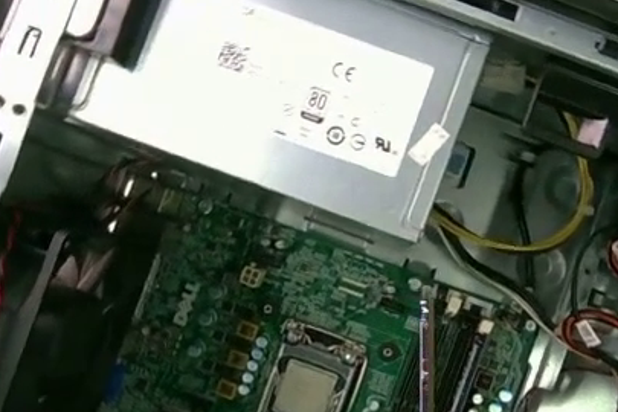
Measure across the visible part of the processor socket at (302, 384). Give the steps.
Real span: about 4.9 cm
Opposite edges: (270, 374), (351, 401)
Span in the image = sqrt((351 - 270)^2 + (401 - 374)^2) = 85 px
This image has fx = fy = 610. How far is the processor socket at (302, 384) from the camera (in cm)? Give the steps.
Distance = focal length * real span / span in the image = 610 * 4.9 / 85 = 35.2 cm
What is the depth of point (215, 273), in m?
0.356
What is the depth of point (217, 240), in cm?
35.7
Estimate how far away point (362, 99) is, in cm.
21.7
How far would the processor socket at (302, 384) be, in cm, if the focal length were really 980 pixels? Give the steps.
Distance = focal length * real span / span in the image = 980 * 4.9 / 85 = 56.5 cm
